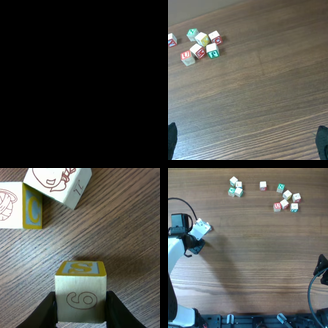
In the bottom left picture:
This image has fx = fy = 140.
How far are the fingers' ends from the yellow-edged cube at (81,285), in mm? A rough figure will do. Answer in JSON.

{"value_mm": 17}

